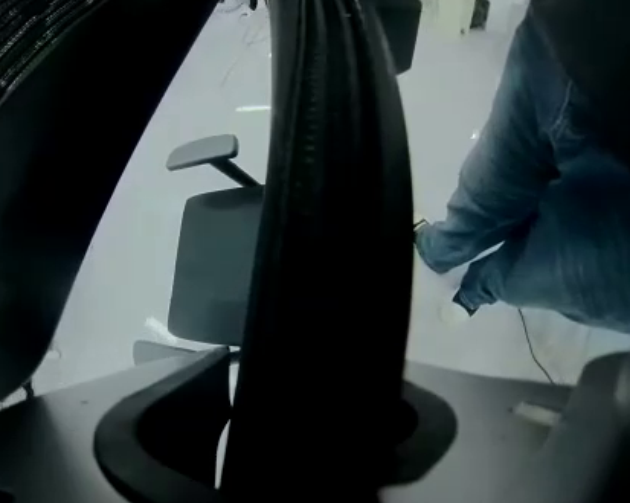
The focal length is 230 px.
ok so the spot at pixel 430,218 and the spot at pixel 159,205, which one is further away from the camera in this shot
The spot at pixel 159,205 is the more distant one.
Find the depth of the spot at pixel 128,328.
123 centimeters.
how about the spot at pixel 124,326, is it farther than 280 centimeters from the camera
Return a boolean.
False
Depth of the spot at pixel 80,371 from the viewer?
Roughly 120 centimeters.
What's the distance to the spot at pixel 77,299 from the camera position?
Close to 139 centimeters.
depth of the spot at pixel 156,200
146 centimeters from the camera.
